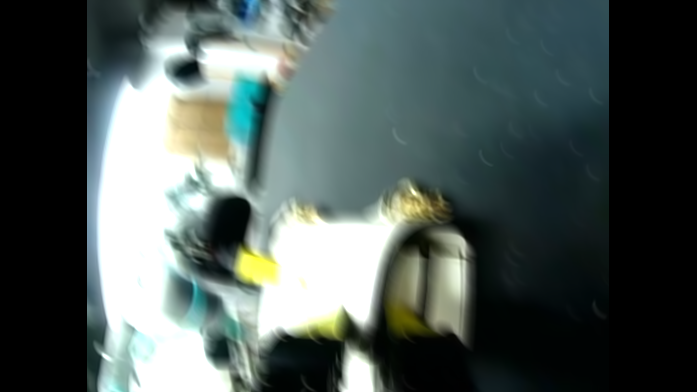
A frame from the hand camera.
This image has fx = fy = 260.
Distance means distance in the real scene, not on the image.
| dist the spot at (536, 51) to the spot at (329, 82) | 26.4 centimetres |
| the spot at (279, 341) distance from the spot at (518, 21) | 17.2 centimetres |
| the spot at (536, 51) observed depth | 7.7 centimetres |
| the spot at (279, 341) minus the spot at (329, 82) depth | -23.0 centimetres |
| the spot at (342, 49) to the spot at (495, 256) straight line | 28.8 centimetres |
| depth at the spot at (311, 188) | 31.8 centimetres |
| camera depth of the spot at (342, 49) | 28.3 centimetres |
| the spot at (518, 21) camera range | 8.3 centimetres |
